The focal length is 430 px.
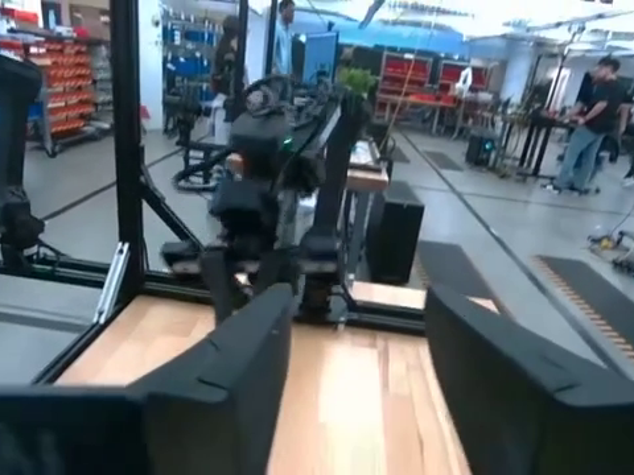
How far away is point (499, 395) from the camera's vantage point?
7.2 cm

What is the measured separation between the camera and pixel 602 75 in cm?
467.1

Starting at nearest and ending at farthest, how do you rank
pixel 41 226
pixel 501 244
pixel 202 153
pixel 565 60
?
pixel 41 226
pixel 202 153
pixel 501 244
pixel 565 60

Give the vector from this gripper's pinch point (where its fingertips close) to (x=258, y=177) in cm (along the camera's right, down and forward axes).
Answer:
(-7.0, -7.9, 32.5)

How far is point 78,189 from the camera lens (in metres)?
3.55

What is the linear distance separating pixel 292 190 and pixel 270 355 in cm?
39.1

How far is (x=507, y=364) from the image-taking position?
0.225 ft

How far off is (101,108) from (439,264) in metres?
4.16

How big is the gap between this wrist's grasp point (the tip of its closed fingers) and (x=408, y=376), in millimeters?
647

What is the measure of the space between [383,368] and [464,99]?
5.08 meters

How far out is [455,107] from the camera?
5176 mm

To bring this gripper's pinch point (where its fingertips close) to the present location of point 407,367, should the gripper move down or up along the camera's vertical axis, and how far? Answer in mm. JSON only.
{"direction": "down", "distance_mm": 201}

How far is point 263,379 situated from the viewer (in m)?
0.08

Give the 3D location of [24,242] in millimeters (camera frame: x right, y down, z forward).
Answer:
(-578, 9, 840)

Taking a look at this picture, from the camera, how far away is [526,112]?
508.6cm

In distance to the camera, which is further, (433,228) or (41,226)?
(433,228)

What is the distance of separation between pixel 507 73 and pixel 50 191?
4867mm

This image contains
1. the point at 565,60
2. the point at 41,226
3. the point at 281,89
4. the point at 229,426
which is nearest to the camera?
the point at 229,426

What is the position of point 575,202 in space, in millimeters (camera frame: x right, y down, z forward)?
(3043, -413, 5043)

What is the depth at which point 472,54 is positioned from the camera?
495.5 centimetres

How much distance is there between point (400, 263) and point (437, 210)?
5.709ft

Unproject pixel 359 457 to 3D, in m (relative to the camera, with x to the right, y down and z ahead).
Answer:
(0.055, 0.282, 0.548)

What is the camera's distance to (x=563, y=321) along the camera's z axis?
8.572 feet

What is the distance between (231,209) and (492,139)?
5.47m

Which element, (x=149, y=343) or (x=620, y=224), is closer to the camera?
(x=149, y=343)

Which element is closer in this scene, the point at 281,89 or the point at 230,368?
the point at 230,368

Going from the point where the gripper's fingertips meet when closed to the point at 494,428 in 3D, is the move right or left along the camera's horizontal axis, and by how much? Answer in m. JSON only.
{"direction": "right", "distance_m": 0.020}
